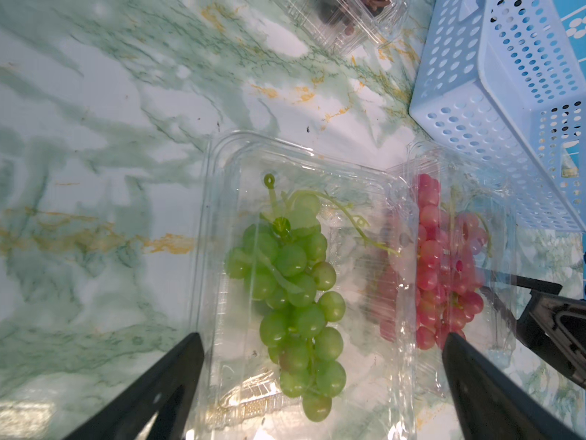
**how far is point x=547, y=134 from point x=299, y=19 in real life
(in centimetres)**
49.8 centimetres

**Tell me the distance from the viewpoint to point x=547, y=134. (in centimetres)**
39.7 centimetres

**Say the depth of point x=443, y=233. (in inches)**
8.7 inches

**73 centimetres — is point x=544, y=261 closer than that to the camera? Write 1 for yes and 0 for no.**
1

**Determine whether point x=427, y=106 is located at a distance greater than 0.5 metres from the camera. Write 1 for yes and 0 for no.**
0

